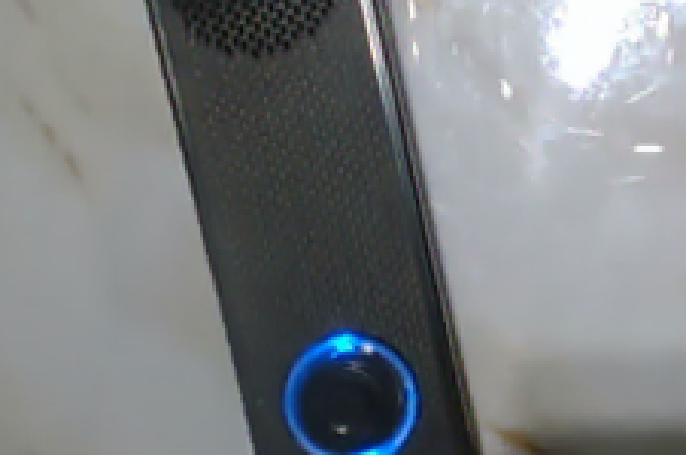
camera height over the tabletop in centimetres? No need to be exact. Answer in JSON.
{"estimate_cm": 42}
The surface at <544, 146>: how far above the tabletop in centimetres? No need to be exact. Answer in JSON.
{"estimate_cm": 0}
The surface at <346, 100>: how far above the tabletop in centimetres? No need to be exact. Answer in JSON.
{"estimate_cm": 5}
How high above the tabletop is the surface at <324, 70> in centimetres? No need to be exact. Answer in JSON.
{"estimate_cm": 5}
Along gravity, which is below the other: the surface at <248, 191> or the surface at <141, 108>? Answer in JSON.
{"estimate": "surface at <141, 108>"}
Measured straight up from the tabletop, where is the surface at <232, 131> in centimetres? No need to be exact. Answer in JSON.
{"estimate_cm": 6}
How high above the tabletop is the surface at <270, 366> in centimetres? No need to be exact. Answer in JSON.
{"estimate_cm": 5}
